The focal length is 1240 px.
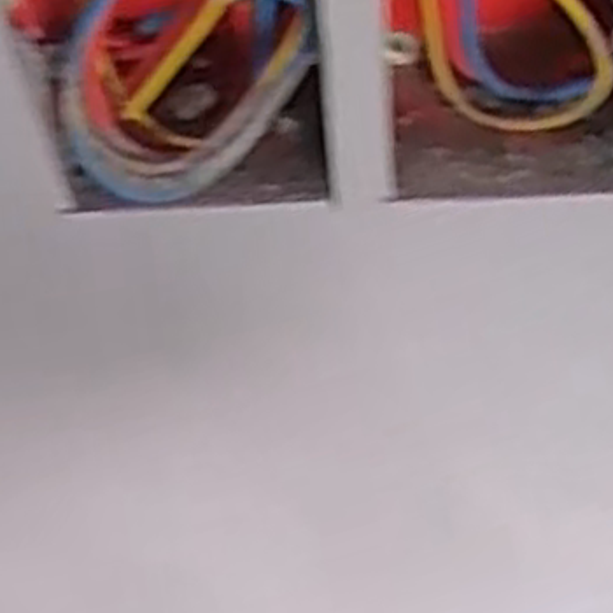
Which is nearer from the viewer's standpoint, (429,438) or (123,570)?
(429,438)

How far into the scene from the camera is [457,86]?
14.03 inches

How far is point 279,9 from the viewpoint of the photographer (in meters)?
0.320

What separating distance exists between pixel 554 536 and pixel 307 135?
218mm

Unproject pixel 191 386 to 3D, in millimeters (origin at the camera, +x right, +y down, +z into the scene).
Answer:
(-37, 26, 402)

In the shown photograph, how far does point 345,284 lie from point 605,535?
0.190 metres

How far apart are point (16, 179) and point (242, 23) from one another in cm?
7.2

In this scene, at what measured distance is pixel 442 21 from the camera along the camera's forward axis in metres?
0.345

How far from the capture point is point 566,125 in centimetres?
34.7

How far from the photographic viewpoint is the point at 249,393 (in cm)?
40.6

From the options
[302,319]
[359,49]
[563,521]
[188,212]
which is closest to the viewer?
[359,49]

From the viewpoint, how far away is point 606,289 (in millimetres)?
372

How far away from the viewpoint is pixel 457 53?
1.164 feet

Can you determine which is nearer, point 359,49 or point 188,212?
point 359,49

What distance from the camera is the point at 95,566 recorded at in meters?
0.499

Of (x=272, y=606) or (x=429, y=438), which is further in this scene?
(x=272, y=606)

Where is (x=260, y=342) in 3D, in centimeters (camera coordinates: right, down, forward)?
(-1.4, 1.1, 38.6)

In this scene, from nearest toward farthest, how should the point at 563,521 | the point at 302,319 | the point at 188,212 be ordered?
1. the point at 188,212
2. the point at 302,319
3. the point at 563,521

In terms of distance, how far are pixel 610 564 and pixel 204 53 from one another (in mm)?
276

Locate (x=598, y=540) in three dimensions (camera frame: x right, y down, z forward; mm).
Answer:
(117, 94, 488)

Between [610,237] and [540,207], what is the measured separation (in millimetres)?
27

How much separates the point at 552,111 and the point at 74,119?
0.129 m

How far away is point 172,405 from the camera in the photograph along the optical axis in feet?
1.351
